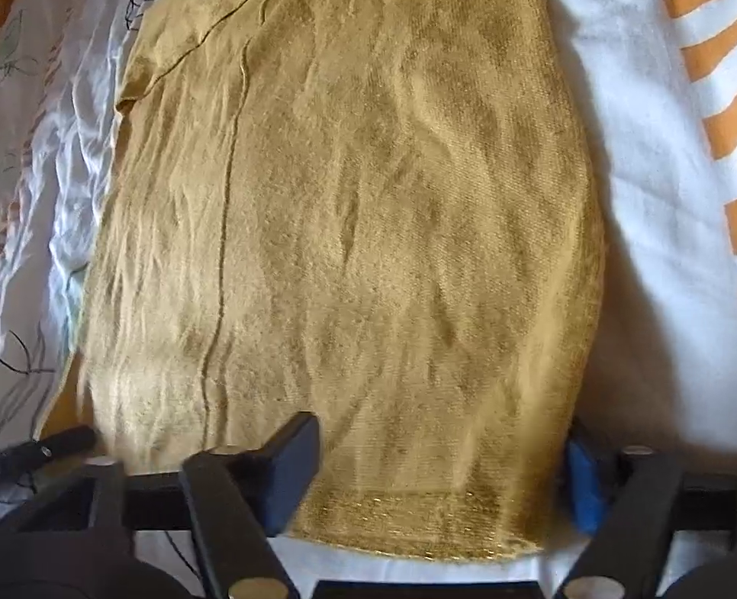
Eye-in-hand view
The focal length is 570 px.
The camera depth at point (321, 13) is 28.0 cm.
The range from the camera to point (222, 75) is 34.2 cm.
Of point (555, 244) and point (428, 274), nearest the camera position is point (555, 244).
For point (147, 332) versus point (719, 484), closer to the camera is point (719, 484).
Point (615, 349) has a depth from the camera of 14.4 cm.
